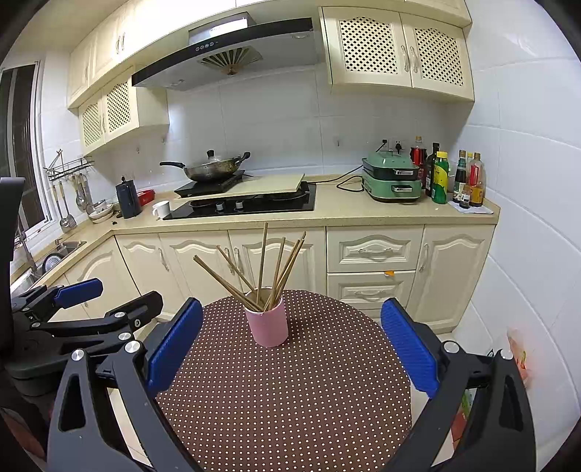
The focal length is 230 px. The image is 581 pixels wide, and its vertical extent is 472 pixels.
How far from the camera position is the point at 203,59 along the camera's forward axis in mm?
765

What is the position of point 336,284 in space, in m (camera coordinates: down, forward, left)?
(0.212, 0.970, -0.202)

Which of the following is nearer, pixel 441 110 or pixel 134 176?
pixel 441 110

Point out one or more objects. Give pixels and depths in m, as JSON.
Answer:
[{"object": "tablecloth", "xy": [284, 402], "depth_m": 0.321}, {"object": "cup", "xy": [268, 325], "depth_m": 0.412}]

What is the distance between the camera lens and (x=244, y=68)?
102.2 centimetres

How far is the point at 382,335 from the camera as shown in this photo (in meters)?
0.43

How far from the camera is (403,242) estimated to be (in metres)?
0.83

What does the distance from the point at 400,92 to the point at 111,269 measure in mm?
1896

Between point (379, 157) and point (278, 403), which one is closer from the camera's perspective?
point (278, 403)

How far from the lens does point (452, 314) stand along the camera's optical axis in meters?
0.98

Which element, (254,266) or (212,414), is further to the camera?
(254,266)

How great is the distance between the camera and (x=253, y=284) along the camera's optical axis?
104.2 cm

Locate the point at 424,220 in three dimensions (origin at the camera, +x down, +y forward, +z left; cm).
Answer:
(-6.1, 77.7, -52.4)

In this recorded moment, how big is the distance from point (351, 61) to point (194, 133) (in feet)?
3.47

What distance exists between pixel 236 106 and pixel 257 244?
88.9cm

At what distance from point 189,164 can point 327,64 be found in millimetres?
837

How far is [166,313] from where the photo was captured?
4.240 ft

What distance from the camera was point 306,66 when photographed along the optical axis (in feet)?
3.39
